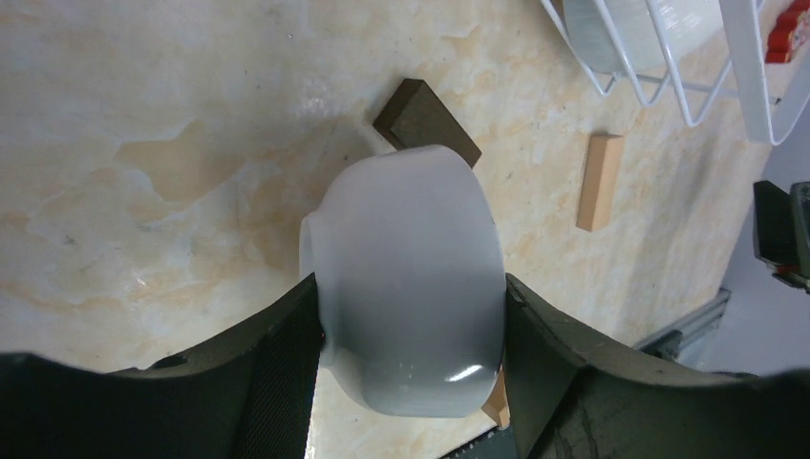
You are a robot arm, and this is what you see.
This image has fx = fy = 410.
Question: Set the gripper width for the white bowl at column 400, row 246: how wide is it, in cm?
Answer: The white bowl at column 400, row 246: about 5.8 centimetres.

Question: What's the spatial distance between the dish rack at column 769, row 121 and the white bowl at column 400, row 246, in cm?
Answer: Around 18.8 centimetres.

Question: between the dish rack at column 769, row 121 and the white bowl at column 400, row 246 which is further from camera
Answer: That's the dish rack.

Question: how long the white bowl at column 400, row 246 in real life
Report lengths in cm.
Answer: 8.7 centimetres or so.

